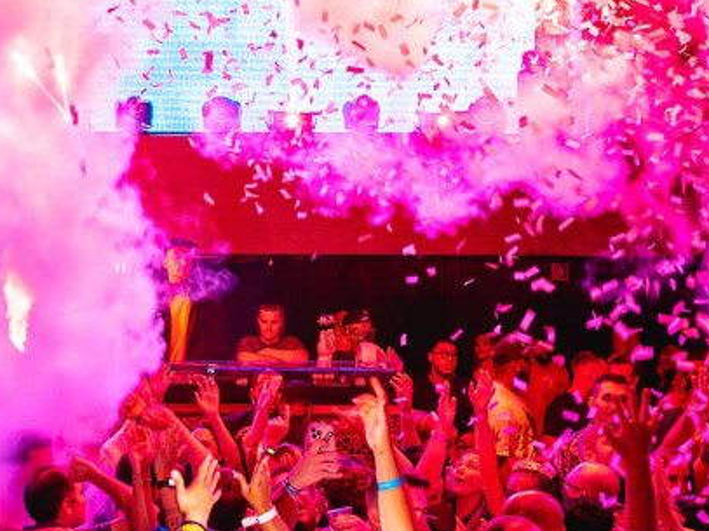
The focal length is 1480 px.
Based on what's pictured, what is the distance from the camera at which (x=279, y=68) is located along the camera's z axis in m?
8.11

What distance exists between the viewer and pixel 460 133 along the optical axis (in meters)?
8.18

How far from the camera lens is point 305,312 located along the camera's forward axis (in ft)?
31.0

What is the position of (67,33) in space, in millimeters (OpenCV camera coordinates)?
(-1639, -1319, 8285)

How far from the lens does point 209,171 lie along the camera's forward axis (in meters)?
8.74

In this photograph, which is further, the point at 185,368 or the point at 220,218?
the point at 220,218

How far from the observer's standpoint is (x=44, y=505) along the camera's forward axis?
4067 millimetres

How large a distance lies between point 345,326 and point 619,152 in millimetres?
1930

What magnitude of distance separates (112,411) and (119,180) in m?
1.40

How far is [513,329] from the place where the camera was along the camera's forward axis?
930 centimetres

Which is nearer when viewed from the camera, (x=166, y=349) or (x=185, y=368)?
(x=185, y=368)

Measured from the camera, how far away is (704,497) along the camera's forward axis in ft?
18.2

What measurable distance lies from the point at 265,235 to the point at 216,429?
4030 mm

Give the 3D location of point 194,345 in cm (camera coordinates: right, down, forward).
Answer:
(-103, 51, 939)

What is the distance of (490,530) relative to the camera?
3982mm

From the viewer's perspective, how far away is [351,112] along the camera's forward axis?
8.10 m

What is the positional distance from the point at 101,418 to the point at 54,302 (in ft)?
2.63

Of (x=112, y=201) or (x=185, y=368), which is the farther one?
(x=112, y=201)

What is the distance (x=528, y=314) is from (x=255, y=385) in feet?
6.11

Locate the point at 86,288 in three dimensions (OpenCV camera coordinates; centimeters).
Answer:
(-156, 13, 852)

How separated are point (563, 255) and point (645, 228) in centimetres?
51
